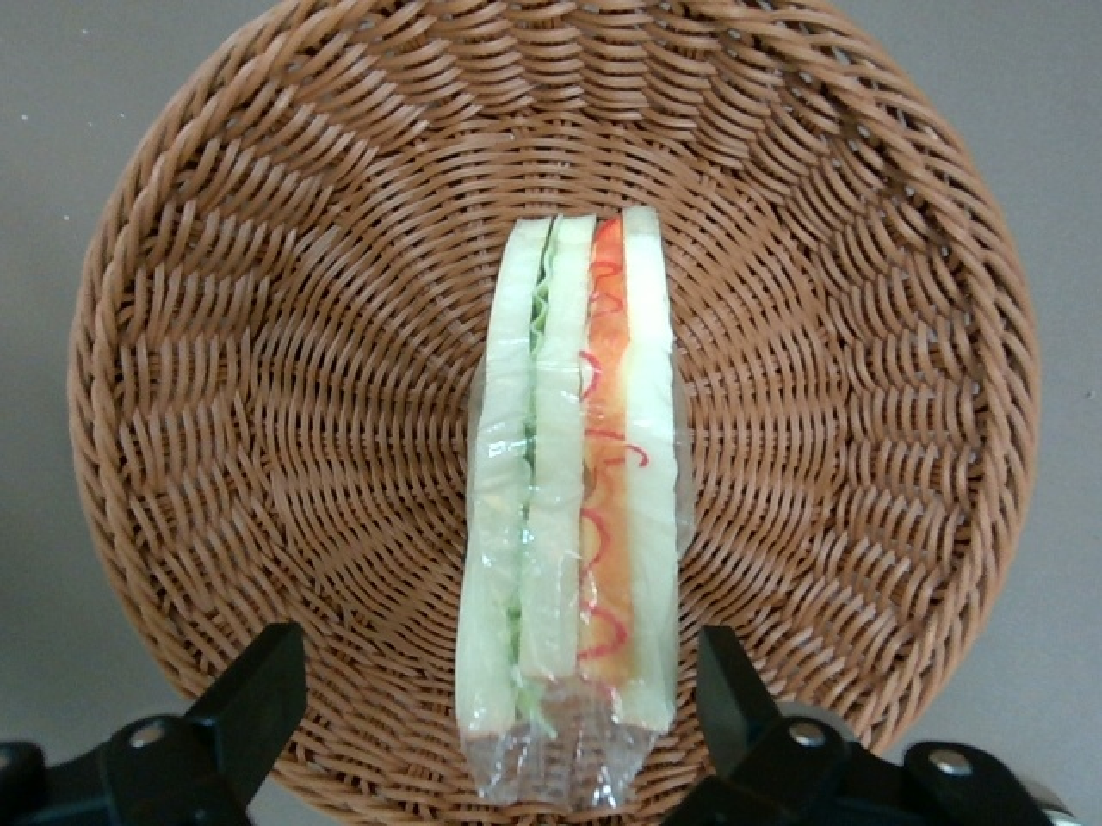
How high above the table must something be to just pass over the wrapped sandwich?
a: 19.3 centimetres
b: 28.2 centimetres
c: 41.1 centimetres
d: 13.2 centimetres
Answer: d
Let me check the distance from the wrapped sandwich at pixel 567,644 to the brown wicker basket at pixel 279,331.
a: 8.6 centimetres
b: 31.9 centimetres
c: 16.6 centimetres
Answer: c
